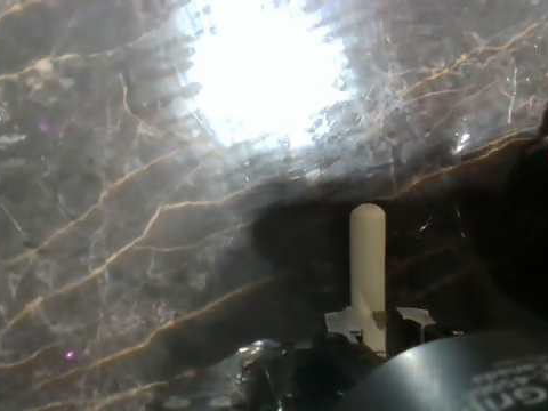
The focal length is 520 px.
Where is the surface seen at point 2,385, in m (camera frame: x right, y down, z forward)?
(-0.140, 0.093, 0.272)

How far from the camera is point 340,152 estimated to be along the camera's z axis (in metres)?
0.261

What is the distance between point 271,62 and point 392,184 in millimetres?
86

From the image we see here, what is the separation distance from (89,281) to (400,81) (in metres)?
0.186

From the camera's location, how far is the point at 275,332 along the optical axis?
0.898 ft

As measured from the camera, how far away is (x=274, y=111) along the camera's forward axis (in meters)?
0.256

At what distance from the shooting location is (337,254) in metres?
0.268

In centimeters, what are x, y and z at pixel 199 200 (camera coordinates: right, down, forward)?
(-3.8, -0.3, 26.1)

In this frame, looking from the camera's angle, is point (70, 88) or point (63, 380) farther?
point (63, 380)

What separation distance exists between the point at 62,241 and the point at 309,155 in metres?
0.131

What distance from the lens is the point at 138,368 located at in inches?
10.76

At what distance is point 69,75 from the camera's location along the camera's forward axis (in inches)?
9.84

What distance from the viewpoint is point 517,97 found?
0.853 ft

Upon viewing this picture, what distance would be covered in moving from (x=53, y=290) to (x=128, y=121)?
9.4 cm

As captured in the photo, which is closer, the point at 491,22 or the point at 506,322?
the point at 491,22

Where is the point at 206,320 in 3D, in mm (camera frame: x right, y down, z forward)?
(-35, 60, 271)

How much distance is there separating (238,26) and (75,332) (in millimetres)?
174

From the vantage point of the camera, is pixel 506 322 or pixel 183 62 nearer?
pixel 183 62

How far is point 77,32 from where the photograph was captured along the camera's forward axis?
247 mm

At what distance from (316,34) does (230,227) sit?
10.4 centimetres

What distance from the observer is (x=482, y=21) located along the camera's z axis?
0.254 m
